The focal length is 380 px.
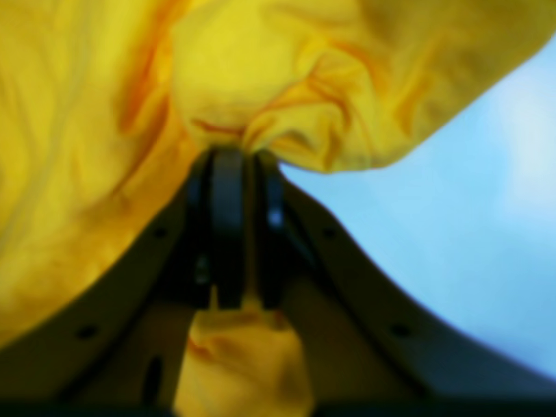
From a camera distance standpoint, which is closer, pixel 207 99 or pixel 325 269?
pixel 325 269

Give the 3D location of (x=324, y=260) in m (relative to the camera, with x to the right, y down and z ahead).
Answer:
(0.009, 0.010, 0.075)

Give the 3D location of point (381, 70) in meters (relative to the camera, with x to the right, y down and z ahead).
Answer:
(0.031, -0.042, 0.116)

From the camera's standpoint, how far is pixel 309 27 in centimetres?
11.5

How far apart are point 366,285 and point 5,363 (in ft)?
0.187

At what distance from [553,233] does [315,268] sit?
89 mm

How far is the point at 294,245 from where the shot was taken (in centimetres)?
8.4

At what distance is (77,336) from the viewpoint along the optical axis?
54 mm

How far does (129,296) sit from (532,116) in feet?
0.408

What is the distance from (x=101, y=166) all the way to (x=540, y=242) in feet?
0.498

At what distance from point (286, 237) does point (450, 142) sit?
2.75 inches

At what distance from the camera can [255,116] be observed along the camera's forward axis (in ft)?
0.384

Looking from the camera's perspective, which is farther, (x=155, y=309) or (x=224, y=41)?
(x=224, y=41)

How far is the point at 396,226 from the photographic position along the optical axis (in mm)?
134

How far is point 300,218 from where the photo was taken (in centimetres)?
8.8

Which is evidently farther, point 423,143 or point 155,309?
point 423,143

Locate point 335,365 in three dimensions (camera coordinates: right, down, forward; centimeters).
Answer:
(1.1, 3.0, 7.4)

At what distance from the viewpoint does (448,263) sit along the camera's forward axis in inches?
5.20

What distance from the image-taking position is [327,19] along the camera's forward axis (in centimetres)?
11.4

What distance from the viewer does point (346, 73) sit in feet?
0.377

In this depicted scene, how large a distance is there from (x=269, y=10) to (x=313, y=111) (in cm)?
3.4
